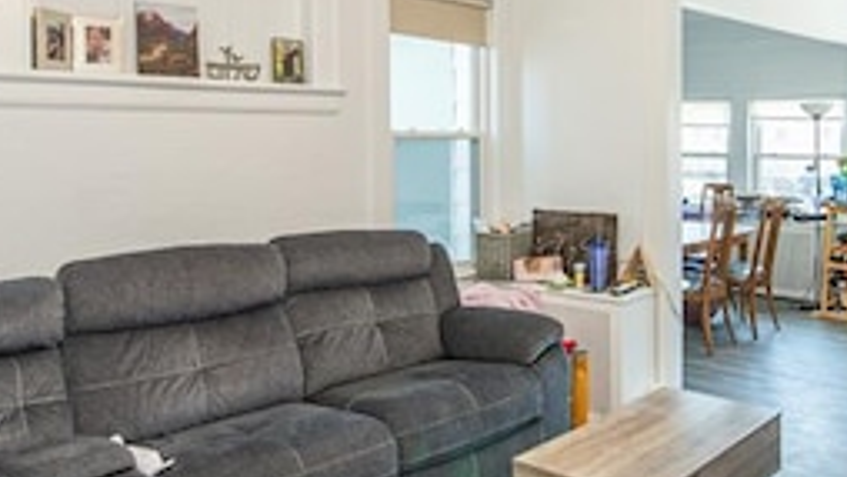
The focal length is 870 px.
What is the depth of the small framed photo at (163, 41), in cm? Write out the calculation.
Edge pixels: (167, 5), (168, 78)
True span: about 29.3 cm
Span in the image = sqrt((168 - 167)^2 + (78 - 5)^2) = 73 px
Distance = focal length * true span / span in the image = 870 * 29.3 / 73 = 349.2 cm
